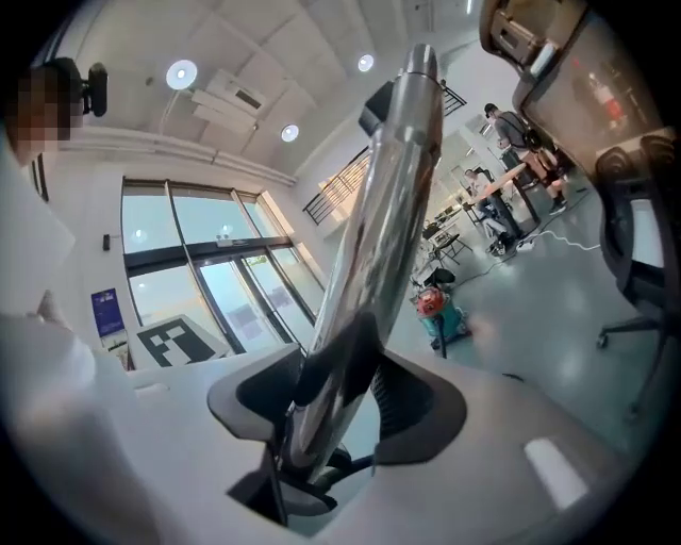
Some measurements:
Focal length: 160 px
Find the depth of the point at (327, 241). I need it in cm.
Answer:
544cm
Does the camera see the point at (258, 290) from a shorter distance than the point at (422, 326)?
Answer:
no
depth of the point at (233, 351) relative to the point at (430, 350), how much more
I need it in cm.
Answer:
62cm
Which is the closer of the two, the point at (230, 181) or the point at (427, 306)?
Answer:
the point at (427, 306)
